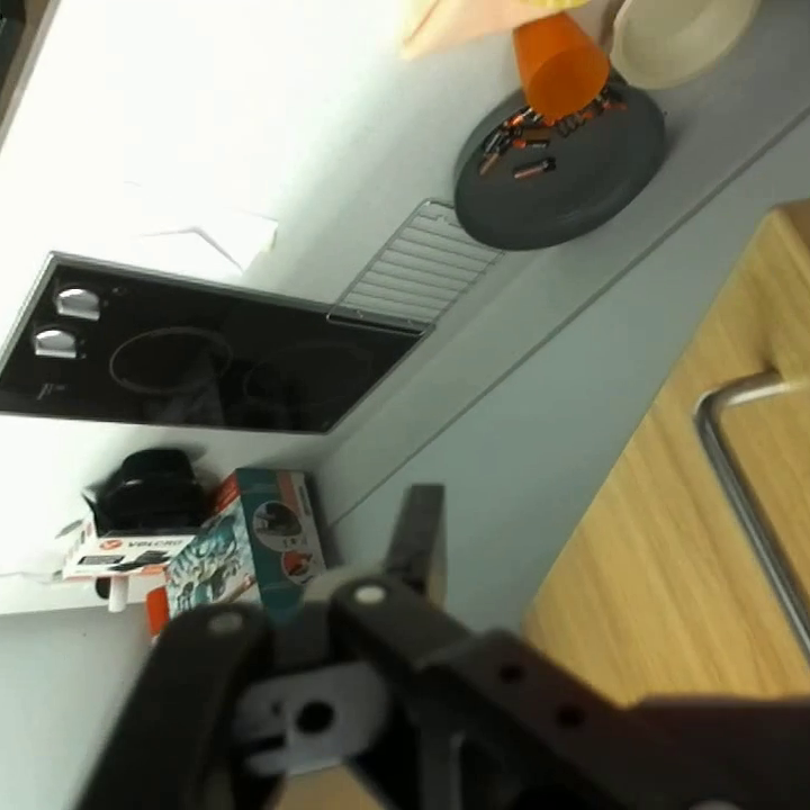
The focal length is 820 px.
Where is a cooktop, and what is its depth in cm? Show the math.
Location: (144, 347)
Opposite edges: (14, 332), (398, 363)
Span in the image = √((398 - 14)² + (363 - 332)²) = 385 px
Physical span ≈ 51.6 cm
Distance = focal length × physical span / span in the image = 820 × 51.6 / 385 = 109.9 cm
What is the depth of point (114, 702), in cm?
169.4
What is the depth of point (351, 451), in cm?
142.7
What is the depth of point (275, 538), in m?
1.373
